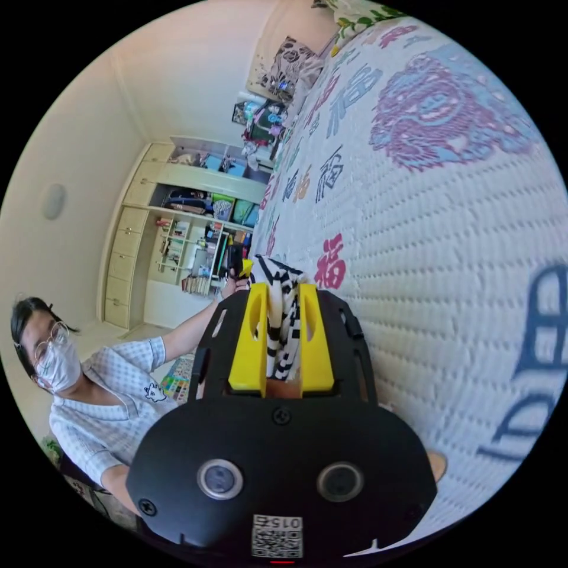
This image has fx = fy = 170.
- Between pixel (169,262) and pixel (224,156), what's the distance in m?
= 2.34
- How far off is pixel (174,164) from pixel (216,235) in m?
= 1.67
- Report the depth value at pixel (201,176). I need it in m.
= 2.31
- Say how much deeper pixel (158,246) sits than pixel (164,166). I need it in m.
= 0.62
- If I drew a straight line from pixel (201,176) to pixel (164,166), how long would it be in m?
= 0.84
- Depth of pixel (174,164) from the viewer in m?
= 2.14
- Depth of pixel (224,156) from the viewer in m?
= 2.48
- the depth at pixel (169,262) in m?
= 2.81
